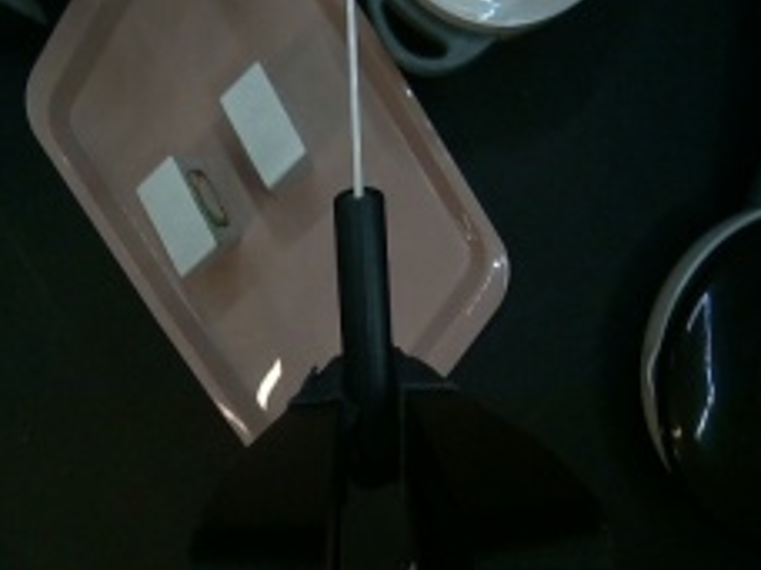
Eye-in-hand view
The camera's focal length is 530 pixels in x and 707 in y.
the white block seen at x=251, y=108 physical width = 2.0 cm
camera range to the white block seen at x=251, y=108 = 21.6 cm
